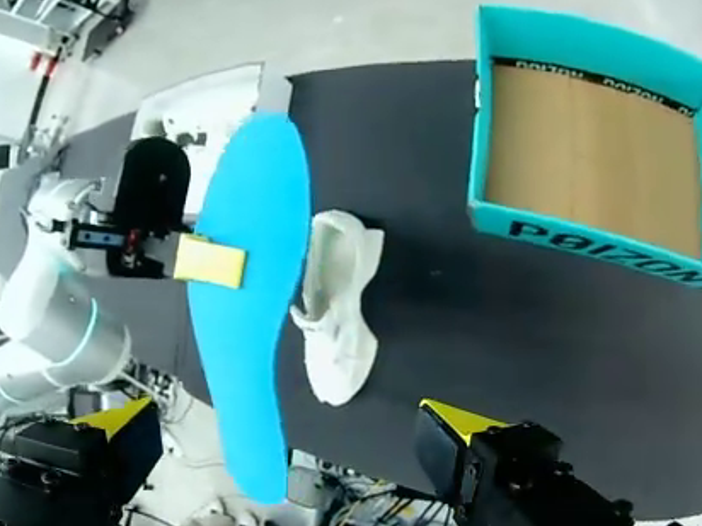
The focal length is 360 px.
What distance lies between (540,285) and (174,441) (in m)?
2.075

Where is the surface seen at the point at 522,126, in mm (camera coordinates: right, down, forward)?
(266, -205, 478)

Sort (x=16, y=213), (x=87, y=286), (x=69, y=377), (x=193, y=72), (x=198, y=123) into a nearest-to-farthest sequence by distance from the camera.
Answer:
(x=69, y=377)
(x=198, y=123)
(x=87, y=286)
(x=16, y=213)
(x=193, y=72)

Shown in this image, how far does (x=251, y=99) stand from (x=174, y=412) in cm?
182.4

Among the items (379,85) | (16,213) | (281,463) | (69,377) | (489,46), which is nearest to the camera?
(281,463)

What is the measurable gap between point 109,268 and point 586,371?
58.5cm

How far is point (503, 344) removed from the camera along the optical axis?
48.2 centimetres

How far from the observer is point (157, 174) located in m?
0.244

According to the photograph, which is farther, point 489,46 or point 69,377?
point 489,46

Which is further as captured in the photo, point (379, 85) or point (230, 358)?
point (379, 85)

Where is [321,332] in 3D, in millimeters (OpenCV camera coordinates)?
(-38, 91, 468)

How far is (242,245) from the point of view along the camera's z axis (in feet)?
0.645

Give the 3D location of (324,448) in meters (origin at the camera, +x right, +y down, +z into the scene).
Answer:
(-0.037, 0.325, 0.575)

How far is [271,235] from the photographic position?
0.613 feet

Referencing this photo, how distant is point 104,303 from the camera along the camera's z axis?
0.860 m

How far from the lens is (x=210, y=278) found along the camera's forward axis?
191 millimetres

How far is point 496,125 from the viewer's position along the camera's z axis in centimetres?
49.2

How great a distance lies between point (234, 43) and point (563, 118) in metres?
1.956

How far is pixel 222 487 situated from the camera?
159.7cm

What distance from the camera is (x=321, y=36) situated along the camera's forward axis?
1.540 meters

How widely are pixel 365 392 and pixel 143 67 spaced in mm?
2799

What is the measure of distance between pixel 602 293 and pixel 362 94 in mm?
503

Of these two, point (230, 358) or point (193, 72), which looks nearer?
point (230, 358)
